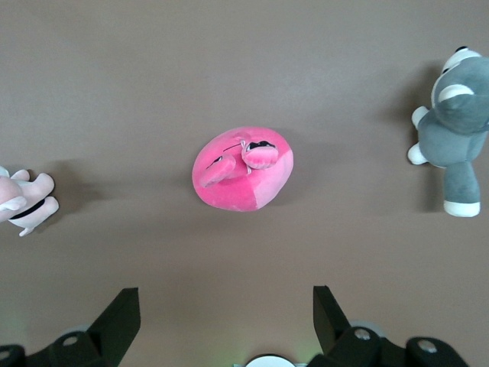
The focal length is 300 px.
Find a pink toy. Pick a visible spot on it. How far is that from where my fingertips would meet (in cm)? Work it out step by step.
Where the fingertips would meet: at (226, 292), depth ≈ 16.4 cm
Pink toy: at (241, 170), depth ≈ 46.2 cm
Forward = object depth − fingertip depth = 46.2 − 16.4 = 29.8 cm
Right of the fingertips ≈ 0.4 cm
Down from the fingertips ≈ -8.3 cm
Straight-line distance = √(forward² + right² + down²) = √(29.8² + 0.4² + (-8.3)²) = 30.9 cm
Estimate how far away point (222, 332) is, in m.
0.70
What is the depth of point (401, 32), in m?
0.55
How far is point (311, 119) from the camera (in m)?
0.59
